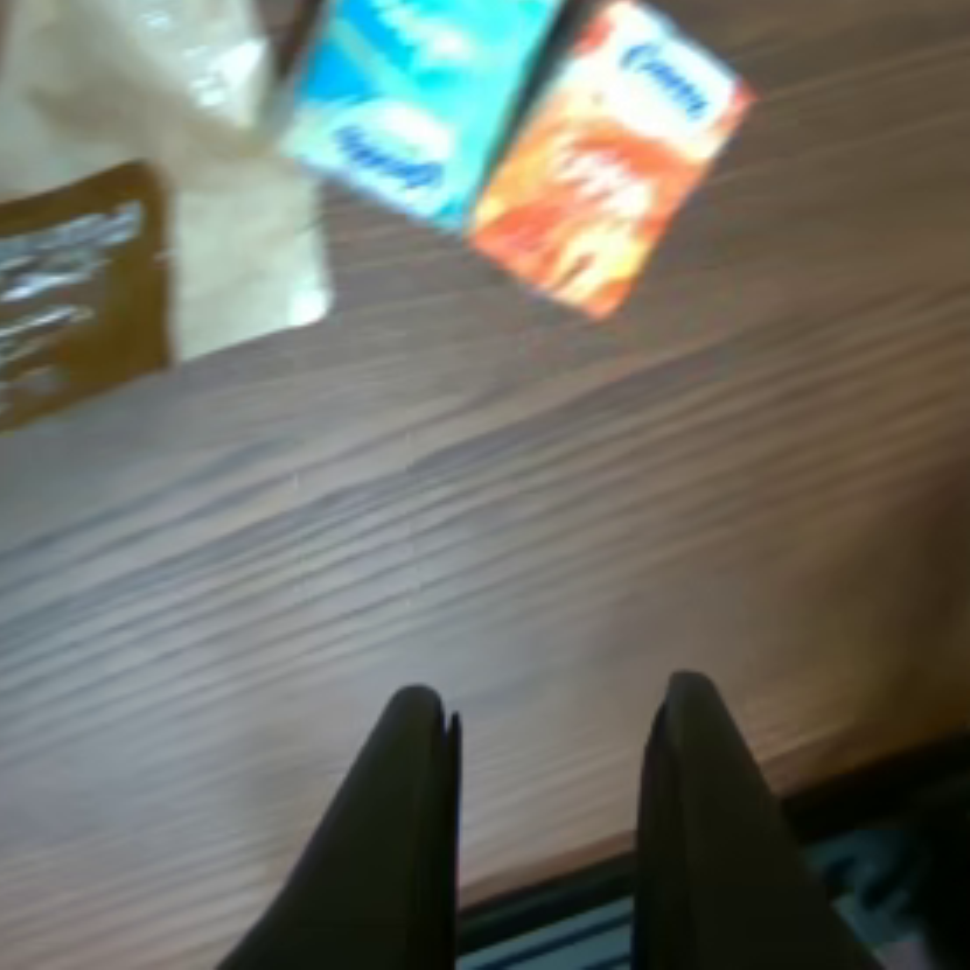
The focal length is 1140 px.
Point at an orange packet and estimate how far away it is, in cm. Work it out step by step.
Position in the image: (639, 110)
Edge pixels: (527, 283), (684, 39)
Size in pixels = √((684 - 527)² + (283 - 39)²) = 290 px
Real size ≈ 7.5 cm
Distance from the camera = focal length × real size / size in pixels = 1140 × 7.5 / 290 = 29.5 cm
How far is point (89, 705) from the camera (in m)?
0.34
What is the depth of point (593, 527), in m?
0.37
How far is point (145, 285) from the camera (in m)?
0.27
